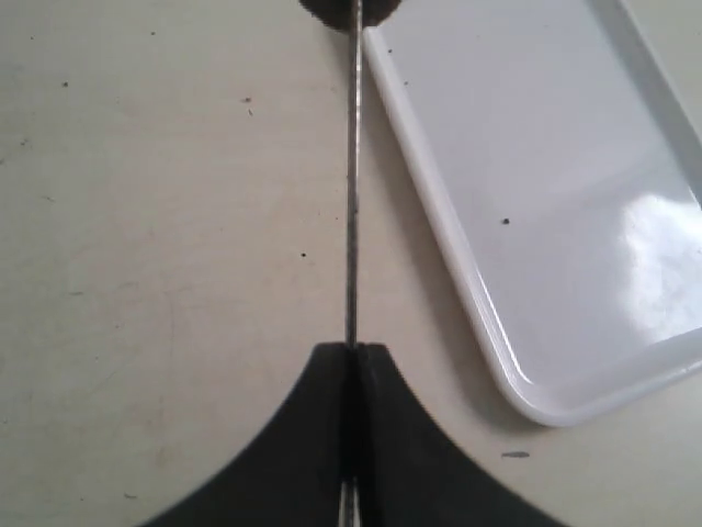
1. The surface at <304, 445> is it farther from camera than the surface at <176, 438>? (yes/no)
no
2. Taking the surface at <452, 448> as the closer one, how much farther is the surface at <449, 417>?
0.169 metres
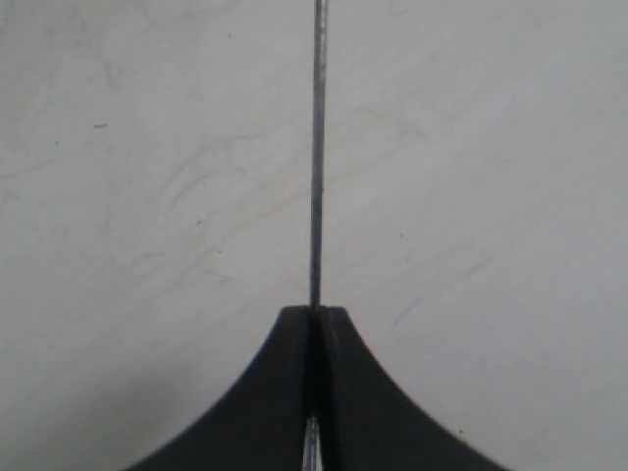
3. The surface at <394, 397> is it farther from camera than the surface at <83, 68>? (yes/no)
no
4. Taking the surface at <164, 452> as the closer one, how much farther is the surface at <332, 358>?
0.030 metres
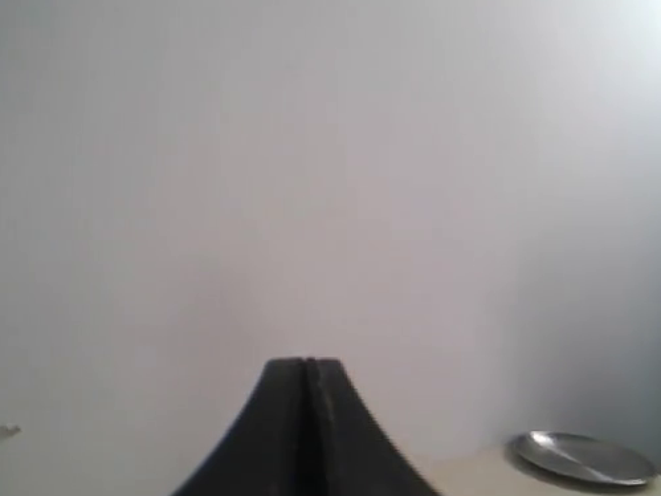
5. The surface at <551, 74> is it farther from camera than the surface at <256, 198>? (yes/no)
yes
6. Taking the surface at <107, 120> as the closer one, how much farther is the surface at <408, 8>?
0.179 metres
